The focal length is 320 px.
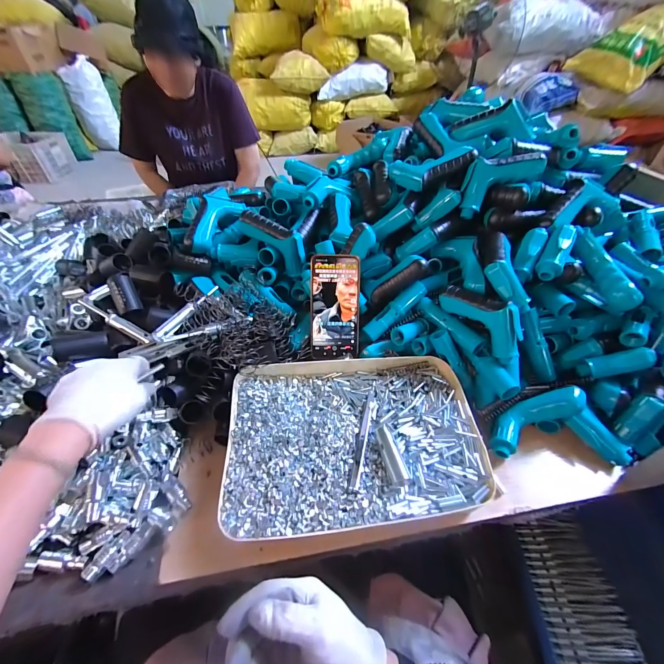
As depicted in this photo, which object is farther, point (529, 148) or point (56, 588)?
point (529, 148)

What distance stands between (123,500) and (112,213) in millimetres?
980

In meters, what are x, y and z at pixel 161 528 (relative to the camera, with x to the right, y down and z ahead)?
(-0.204, 0.235, 0.380)

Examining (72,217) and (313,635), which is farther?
(72,217)

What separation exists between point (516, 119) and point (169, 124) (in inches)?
48.02

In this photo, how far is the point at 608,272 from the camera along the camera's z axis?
0.480 metres

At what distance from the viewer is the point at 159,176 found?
1.360 m

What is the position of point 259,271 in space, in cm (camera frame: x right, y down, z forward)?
(-12.2, -10.3, 53.7)

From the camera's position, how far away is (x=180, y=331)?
18.59 inches

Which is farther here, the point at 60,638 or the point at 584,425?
the point at 60,638

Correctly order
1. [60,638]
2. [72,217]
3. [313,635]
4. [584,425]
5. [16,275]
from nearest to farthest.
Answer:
[313,635], [584,425], [60,638], [16,275], [72,217]

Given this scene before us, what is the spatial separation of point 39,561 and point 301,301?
1.536ft

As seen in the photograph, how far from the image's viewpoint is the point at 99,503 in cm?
38.1

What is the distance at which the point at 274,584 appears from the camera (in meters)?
0.298

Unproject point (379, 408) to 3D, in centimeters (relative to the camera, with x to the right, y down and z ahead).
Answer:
(6.8, 11.0, 46.0)

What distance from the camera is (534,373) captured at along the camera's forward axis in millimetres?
501

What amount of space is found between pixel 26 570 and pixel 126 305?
33.7 centimetres

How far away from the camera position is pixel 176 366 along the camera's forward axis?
49.0 cm

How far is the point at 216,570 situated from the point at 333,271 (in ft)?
1.384

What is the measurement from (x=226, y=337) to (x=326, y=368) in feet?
0.523

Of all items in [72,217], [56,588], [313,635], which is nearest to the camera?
[313,635]

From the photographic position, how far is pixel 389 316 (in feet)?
1.690

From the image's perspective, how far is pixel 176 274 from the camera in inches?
21.60
